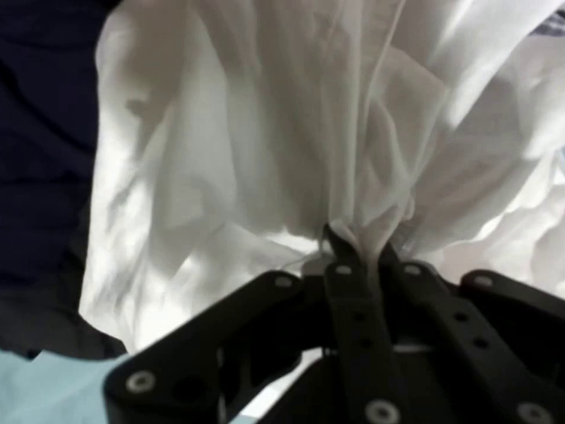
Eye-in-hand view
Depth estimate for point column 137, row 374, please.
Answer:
That's 9 cm.
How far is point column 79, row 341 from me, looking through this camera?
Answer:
37 cm or so.
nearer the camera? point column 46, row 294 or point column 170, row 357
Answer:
Pretty sure it's point column 170, row 357.
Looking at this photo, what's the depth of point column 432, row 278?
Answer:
About 12 cm from the camera.
